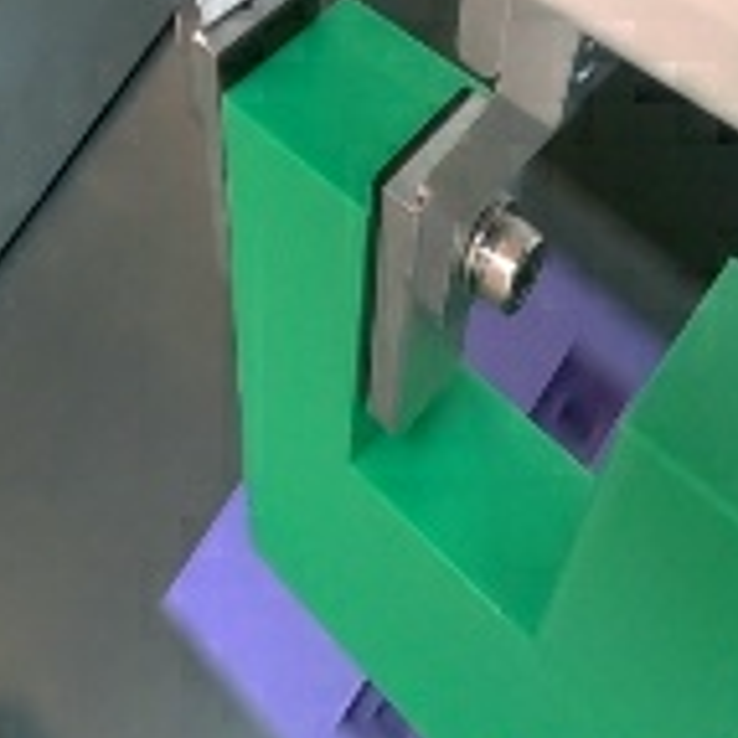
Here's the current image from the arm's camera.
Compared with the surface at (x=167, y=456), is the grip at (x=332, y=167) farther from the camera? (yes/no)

no

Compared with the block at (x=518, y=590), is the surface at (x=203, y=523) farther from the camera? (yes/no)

yes

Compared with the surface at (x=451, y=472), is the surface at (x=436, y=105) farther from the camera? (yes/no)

no

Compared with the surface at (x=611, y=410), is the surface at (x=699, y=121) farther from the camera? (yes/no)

yes

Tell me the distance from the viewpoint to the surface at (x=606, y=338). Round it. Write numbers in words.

sixteen inches

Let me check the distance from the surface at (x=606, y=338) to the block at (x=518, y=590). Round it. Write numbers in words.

twelve inches

